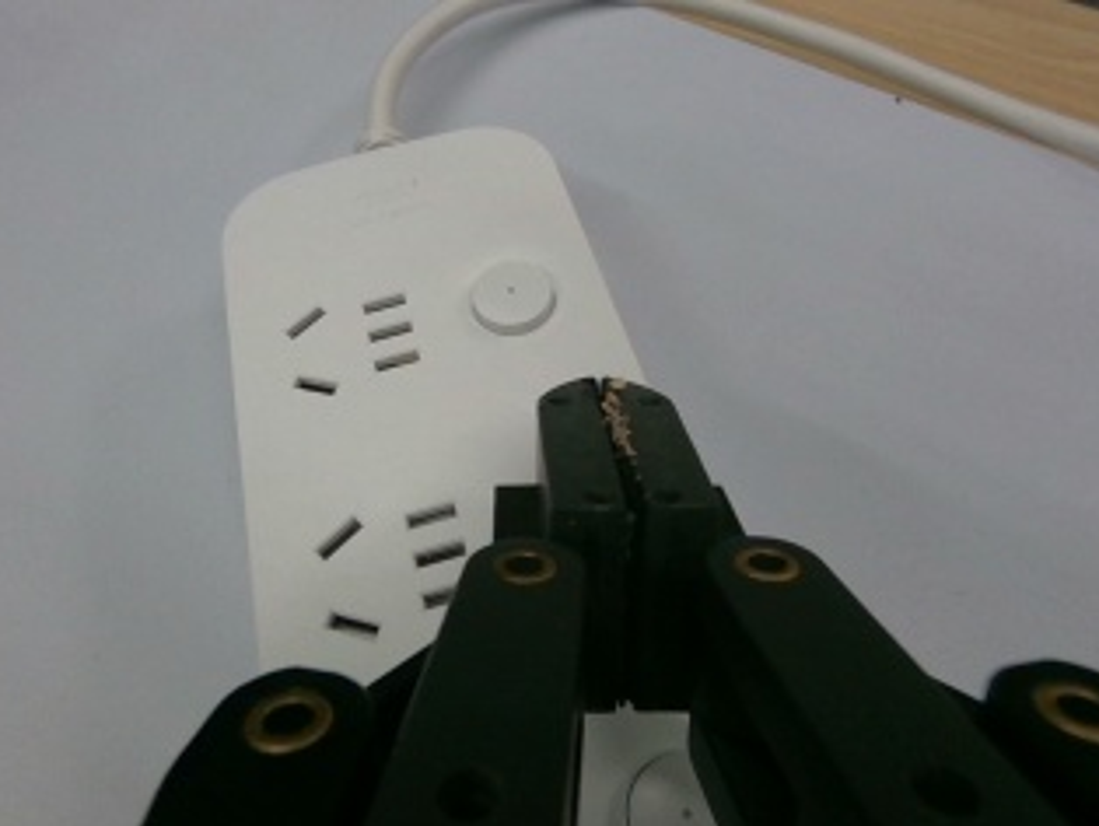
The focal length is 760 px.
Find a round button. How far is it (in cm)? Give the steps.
Location: (516, 292)
Opposite edges: (474, 299), (554, 299)
Size in the image = 554 - 474 = 80 px
Actual size: about 1.4 cm
Distance = focal length * actual size / size in the image = 760 * 1.4 / 80 = 13.3 cm
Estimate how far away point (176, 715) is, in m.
0.132
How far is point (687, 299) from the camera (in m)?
0.168
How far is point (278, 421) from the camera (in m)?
0.124
